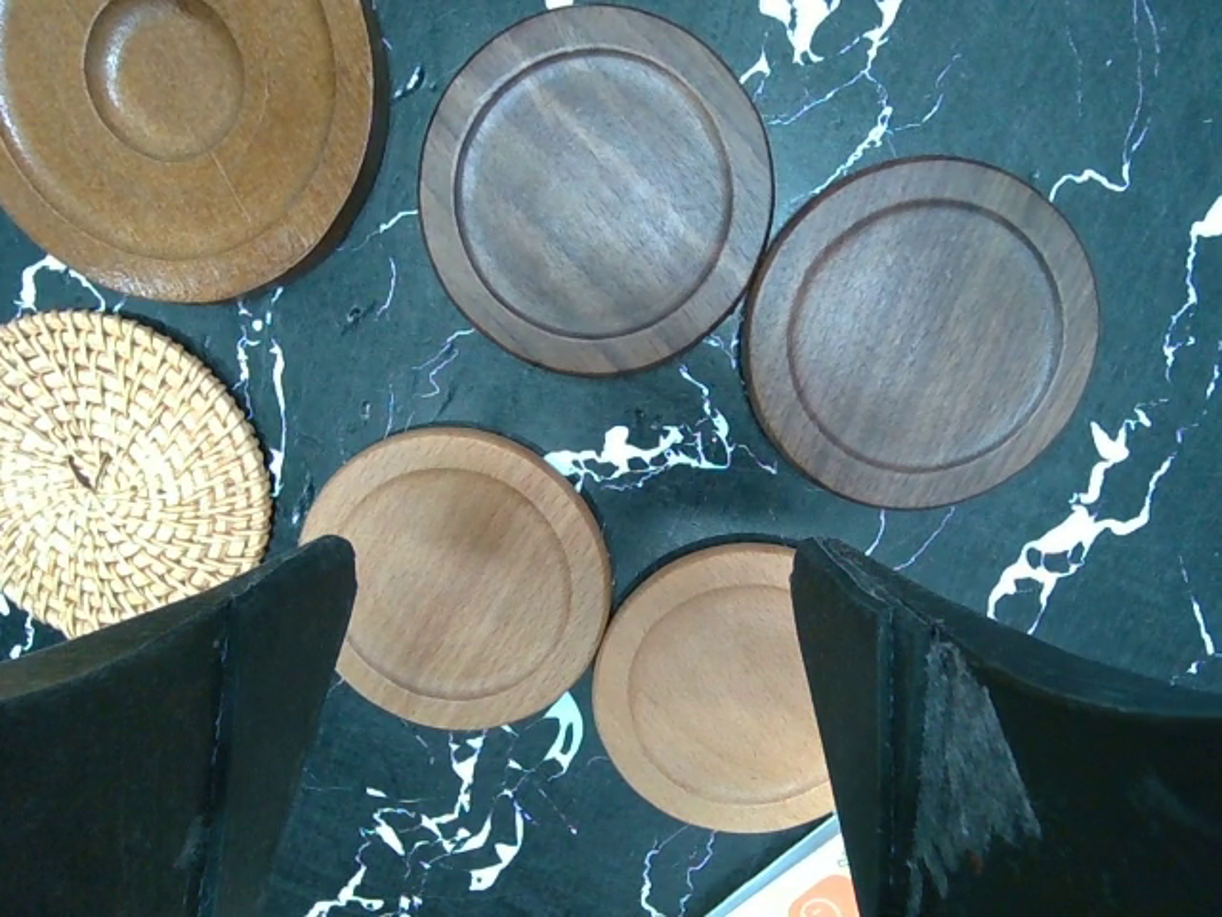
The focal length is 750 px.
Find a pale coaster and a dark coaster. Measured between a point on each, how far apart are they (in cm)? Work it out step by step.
Pale coaster: pixel (461, 602), depth ≈ 21.4 cm
Dark coaster: pixel (596, 182), depth ≈ 18.8 cm
Offset in the image plane ≈ 11.7 cm
Depth offset = 21.4 − 18.8 = 2.6 cm
Straight-line distance = √(offset in the image plane² + depth offset²) = √(11.7² + 2.6²) = 12.0 cm
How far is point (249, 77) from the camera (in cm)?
18.4
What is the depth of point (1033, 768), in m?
0.07
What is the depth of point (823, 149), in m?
0.19
